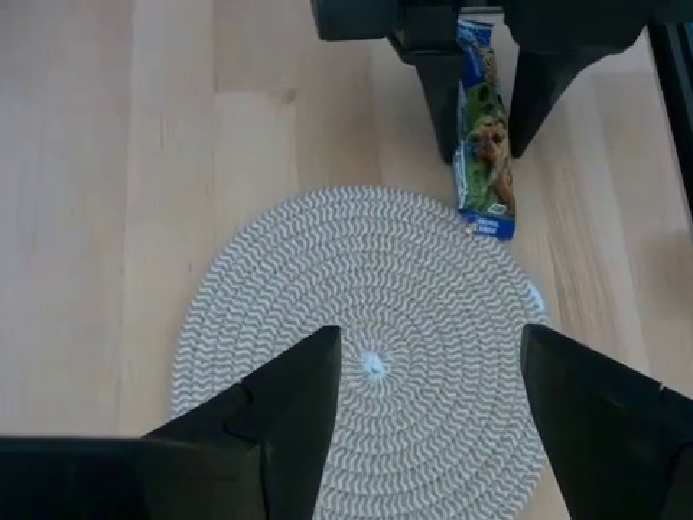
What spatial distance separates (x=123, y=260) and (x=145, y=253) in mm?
11

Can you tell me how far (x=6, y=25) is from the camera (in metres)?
0.28

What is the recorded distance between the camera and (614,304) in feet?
0.84

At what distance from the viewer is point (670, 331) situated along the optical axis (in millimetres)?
254

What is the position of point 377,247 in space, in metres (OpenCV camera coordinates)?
(0.017, -0.007, 0.254)

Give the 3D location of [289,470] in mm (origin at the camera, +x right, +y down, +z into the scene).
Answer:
(-9, 32, 71)

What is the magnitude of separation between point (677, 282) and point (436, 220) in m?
0.15

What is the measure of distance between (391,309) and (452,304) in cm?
3.3

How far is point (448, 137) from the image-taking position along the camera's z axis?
25.6cm

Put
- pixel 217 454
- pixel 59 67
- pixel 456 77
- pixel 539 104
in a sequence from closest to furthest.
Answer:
pixel 217 454, pixel 456 77, pixel 539 104, pixel 59 67

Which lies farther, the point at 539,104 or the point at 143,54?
the point at 143,54

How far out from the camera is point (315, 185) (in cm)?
26.6

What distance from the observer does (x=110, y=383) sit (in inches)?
9.35

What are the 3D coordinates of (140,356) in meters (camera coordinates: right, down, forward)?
(-0.104, 0.049, 0.242)

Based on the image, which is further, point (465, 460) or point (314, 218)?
point (314, 218)

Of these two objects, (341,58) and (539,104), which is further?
(341,58)

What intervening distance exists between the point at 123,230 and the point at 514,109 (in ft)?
0.75

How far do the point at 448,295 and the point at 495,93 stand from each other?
0.12 meters

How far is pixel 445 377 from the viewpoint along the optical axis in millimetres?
237

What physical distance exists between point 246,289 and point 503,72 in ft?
0.67

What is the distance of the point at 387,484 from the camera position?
0.22 metres

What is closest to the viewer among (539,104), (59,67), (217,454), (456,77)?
(217,454)

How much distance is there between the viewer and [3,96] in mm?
273
